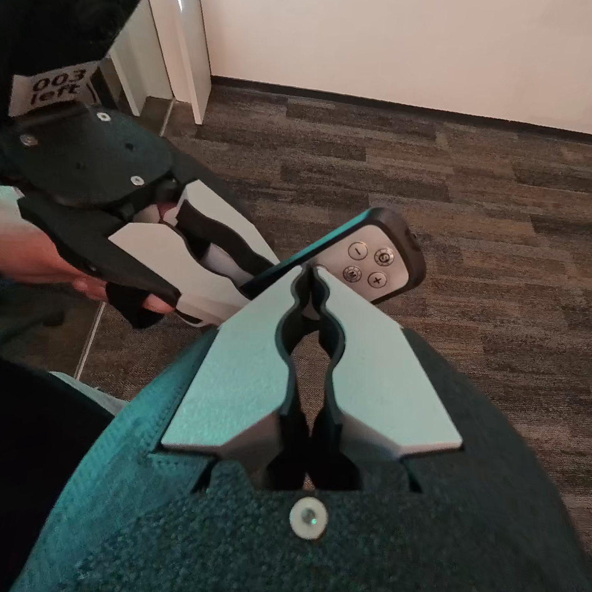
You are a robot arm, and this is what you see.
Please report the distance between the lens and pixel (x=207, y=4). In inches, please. 67.4
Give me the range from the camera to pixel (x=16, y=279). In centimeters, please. 20.3
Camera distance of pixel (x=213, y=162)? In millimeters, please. 1770
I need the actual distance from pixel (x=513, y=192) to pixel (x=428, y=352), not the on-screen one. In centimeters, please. 234.0
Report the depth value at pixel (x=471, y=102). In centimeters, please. 203.5
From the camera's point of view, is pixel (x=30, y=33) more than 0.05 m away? yes
